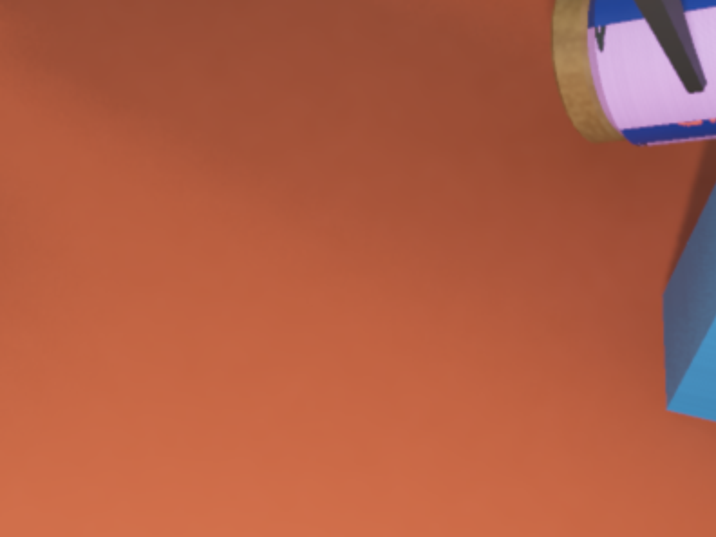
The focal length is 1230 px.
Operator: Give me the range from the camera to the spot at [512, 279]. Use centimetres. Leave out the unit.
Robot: 45
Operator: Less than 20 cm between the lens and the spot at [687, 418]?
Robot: no
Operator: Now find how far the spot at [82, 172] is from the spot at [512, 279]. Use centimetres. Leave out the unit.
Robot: 16
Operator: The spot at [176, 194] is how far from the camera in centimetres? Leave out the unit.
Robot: 46
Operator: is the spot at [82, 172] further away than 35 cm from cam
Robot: yes
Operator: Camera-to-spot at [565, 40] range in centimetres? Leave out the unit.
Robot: 46
